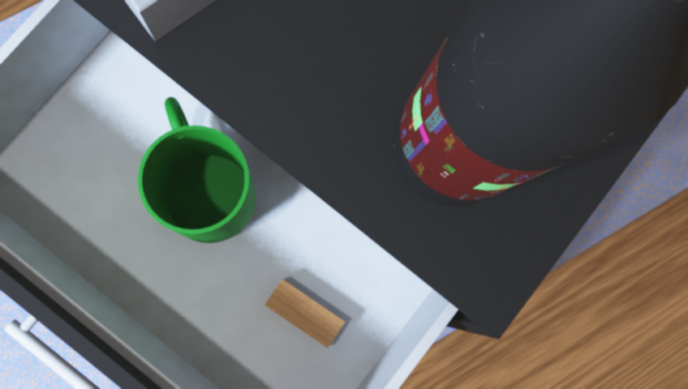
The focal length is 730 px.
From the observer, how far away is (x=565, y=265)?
1.607 meters

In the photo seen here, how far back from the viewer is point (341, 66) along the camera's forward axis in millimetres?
511

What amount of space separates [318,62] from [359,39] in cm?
3.4

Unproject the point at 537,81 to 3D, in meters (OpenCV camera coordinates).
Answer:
(0.069, -0.040, 0.262)

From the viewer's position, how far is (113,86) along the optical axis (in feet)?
2.115

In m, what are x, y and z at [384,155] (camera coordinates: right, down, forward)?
(0.028, -0.027, 0.506)

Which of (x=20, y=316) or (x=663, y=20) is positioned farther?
(x=20, y=316)

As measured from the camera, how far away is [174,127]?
548 millimetres

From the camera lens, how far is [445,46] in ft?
1.119

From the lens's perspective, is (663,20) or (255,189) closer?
(663,20)

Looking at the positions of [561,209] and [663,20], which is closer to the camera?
[663,20]

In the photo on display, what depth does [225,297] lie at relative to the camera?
2.062ft

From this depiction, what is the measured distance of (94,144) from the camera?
637mm

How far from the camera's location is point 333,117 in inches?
19.93

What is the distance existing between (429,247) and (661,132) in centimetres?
64.9

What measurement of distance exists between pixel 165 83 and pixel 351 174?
235mm

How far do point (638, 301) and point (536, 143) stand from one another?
1.453 metres
